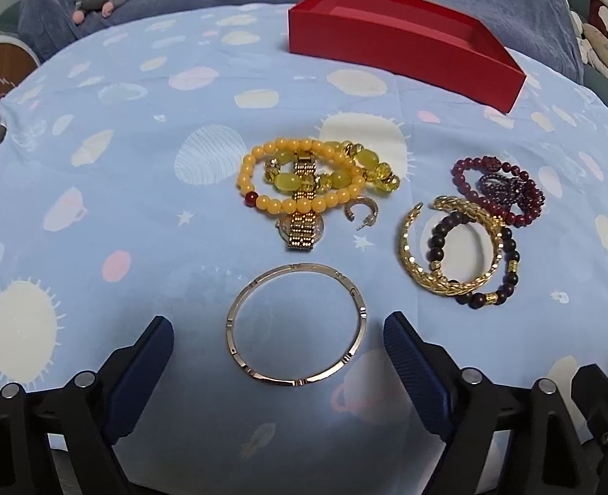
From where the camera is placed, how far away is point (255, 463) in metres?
0.10

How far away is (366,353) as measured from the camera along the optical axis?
4.78 inches

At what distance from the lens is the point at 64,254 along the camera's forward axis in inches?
5.23

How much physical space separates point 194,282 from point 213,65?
229 millimetres

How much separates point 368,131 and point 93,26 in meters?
1.09

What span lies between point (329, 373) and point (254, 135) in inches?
5.87

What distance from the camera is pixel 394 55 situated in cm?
23.1

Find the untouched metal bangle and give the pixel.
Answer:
[296,325]

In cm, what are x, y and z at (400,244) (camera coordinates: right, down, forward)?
(5.0, -0.1, 14.8)

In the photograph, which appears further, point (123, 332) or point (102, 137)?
point (102, 137)

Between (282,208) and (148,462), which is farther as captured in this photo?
(282,208)

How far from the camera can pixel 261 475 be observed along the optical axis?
0.304 feet

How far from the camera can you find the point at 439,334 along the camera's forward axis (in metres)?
0.13

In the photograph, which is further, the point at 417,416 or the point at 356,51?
the point at 356,51

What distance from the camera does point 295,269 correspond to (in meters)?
0.14

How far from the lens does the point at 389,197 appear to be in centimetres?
16.5

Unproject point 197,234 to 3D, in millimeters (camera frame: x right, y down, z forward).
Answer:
(-54, -7, 146)

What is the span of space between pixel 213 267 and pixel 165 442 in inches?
3.36
